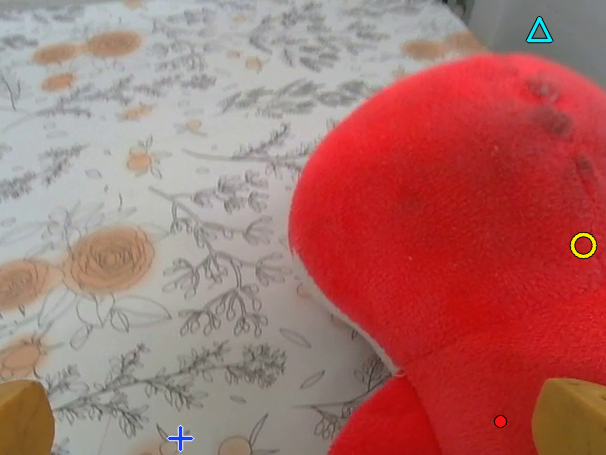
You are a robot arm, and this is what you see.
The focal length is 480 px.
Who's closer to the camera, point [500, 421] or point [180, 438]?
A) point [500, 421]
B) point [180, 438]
A
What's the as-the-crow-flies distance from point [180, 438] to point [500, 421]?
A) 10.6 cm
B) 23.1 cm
A
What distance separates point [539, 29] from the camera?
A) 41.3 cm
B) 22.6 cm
A
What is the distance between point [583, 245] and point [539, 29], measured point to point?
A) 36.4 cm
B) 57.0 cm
A
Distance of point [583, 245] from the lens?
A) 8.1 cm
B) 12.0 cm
B
